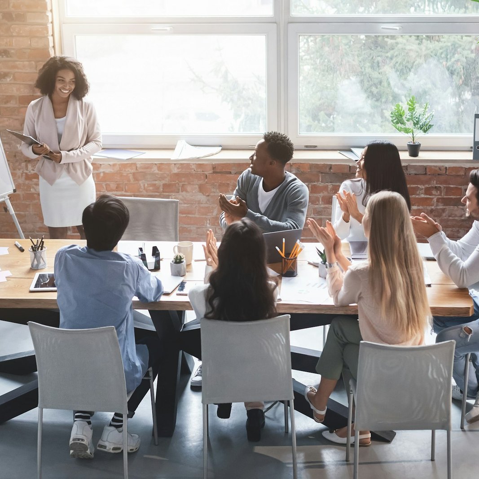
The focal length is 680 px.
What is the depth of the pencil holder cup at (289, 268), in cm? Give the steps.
Opposite edges: (289, 257), (289, 277)
Real size ≈ 9.3 cm
Size in the image = 277 - 257 = 20 px
Distance from the camera = focal length × real size / size in the image = 680 × 9.3 / 20 = 316.2 cm
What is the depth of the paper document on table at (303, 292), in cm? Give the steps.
Opposite edges: (281, 292), (328, 293)
Real size ≈ 21.3 cm
Size in the image = √((328 - 281)² + (293 - 292)²) = 47 px
Distance from the camera = focal length × real size / size in the image = 680 × 21.3 / 47 = 308.2 cm
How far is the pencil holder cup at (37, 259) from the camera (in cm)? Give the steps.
Opposite edges: (37, 250), (37, 269)
Real size ≈ 9.4 cm
Size in the image = 269 - 250 = 19 px
Distance from the camera = focal length × real size / size in the image = 680 × 9.4 / 19 = 336.4 cm
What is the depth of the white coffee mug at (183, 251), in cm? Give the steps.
Opposite edges: (186, 240), (186, 265)
Real size ≈ 11.9 cm
Size in the image = 265 - 240 = 25 px
Distance from the camera = focal length × real size / size in the image = 680 × 11.9 / 25 = 323.7 cm
